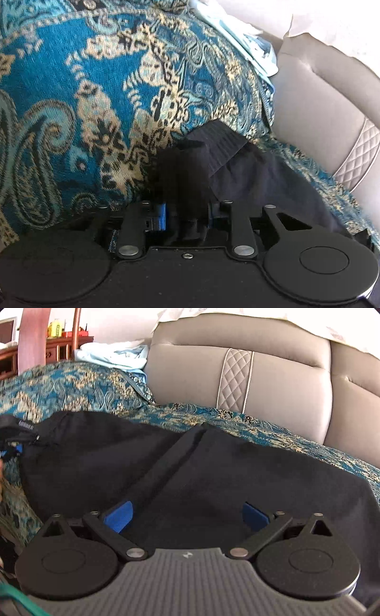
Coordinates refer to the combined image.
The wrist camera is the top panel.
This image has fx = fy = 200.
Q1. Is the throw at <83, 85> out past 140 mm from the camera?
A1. no

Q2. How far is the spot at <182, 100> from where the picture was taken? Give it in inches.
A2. 7.2 in

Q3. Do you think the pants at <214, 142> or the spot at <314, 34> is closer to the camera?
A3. the pants at <214, 142>

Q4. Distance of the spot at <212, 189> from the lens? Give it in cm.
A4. 16.5 cm

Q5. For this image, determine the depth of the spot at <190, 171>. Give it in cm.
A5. 12.0 cm

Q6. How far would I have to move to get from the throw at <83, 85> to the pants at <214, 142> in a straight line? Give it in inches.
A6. 4.9 in

